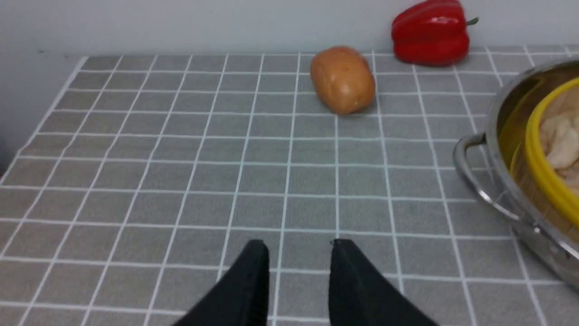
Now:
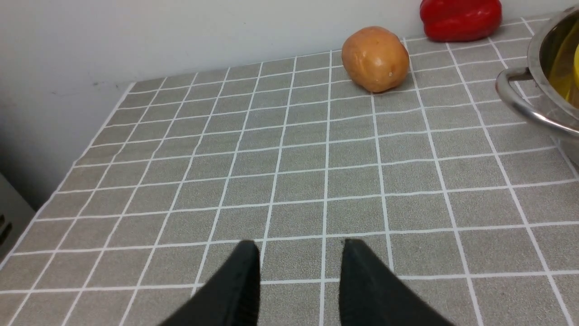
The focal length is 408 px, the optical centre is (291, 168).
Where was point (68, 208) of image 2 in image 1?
[13, 207]
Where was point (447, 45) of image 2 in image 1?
[413, 67]
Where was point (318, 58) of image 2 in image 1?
[286, 60]
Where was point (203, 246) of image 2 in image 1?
[158, 269]
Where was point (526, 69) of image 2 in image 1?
[483, 136]
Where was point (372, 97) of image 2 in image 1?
[336, 117]
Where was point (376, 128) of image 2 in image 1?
[337, 155]
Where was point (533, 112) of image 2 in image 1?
[481, 191]
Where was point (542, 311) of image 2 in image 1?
out of view
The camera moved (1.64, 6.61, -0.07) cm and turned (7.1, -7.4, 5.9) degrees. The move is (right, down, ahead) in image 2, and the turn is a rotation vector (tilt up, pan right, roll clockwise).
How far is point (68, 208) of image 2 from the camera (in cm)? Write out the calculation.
Match in image 1: (13, 207)
Lens distortion: small
With the camera's turn undone = (13, 207) rotated by (-7.1, 7.4, -5.9) degrees = (87, 279)
Disparity in y = 279 − 208 = 71 px
Pixels from centre = 279 − 168 = 111 px
Depth = (focal length × move down − pixels from centre × move ahead) / disparity = (408 × 6.61 − 111 × (-0.07)) / 71 = (2696.88 − (-7.77)) / 71 = 2704.65 / 71 = 38.1 cm
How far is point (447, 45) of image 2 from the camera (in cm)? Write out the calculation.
Match in image 1: (413, 67)
Lens distortion: small
With the camera's turn undone = (413, 67) rotated by (-7.1, 7.4, -5.9) degrees = (460, 101)
Disparity in y = 101 − 45 = 56 px
Pixels from centre = 101 − 168 = -67 px
Depth = (focal length × move down − pixels from centre × move ahead) / disparity = (408 × 6.61 − (-67) × (-0.07)) / 56 = (2696.88 − 4.69) / 56 = 2692.19 / 56 = 48.1 cm
